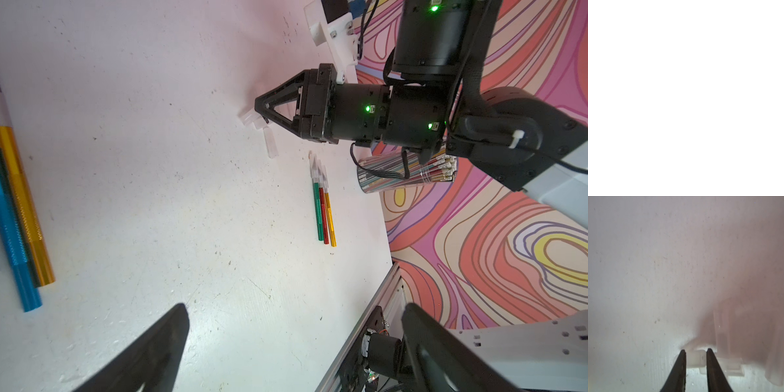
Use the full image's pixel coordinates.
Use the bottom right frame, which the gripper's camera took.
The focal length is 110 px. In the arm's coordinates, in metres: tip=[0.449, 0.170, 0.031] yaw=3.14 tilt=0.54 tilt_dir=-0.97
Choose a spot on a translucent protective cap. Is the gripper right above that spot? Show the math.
Translucent protective cap: pixel (696, 358)
Where the gripper would land: (704, 344)
Error right in the image ≈ -0.009 m
Error up in the image ≈ -0.016 m
Image right, in the arm's axes = (cos(yaw), sin(yaw)) = (cos(3.14), sin(3.14)) = (-1.000, 0.002)
Image up, in the arm's axes = (-sin(yaw), cos(yaw)) = (-0.002, -1.000)
Move = error right × image right + error up × image up = -0.009 × (-1.000, 0.002) + (-0.016) × (-0.002, -1.000) = (0.009, 0.016) m
Goal = tip + move = (0.449, 0.170) + (0.009, 0.016) = (0.458, 0.186) m
Length of the move = √(0.009² + 0.016²) = 0.018 m
Lined up (within 0.02 m)? 0.018 < 0.02, so yes
